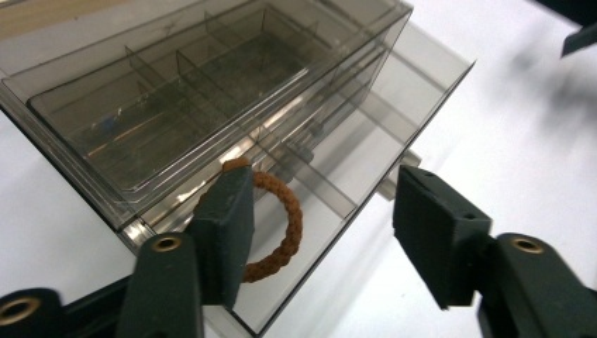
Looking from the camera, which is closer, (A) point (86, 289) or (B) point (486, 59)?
(A) point (86, 289)

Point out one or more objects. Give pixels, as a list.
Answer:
- brown braided hair tie (278, 227)

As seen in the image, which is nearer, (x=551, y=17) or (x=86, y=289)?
(x=86, y=289)

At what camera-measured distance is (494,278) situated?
0.065 metres

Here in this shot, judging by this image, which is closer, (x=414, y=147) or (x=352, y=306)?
(x=352, y=306)

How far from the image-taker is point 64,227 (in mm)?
199

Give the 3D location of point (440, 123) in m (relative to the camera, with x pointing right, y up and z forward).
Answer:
(0.150, 0.049, 0.323)

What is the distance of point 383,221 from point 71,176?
21.0 centimetres

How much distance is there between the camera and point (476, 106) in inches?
13.78

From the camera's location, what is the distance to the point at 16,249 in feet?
0.616

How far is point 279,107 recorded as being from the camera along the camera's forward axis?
161mm

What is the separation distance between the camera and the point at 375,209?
0.254m

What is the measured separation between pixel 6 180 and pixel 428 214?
0.265 metres

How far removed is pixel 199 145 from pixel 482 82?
377 millimetres

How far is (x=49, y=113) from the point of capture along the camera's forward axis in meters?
0.126

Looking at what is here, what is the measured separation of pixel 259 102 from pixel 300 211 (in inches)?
2.22

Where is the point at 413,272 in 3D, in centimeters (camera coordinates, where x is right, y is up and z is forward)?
(8.8, -7.9, 23.4)

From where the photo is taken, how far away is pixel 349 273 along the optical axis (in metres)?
0.223
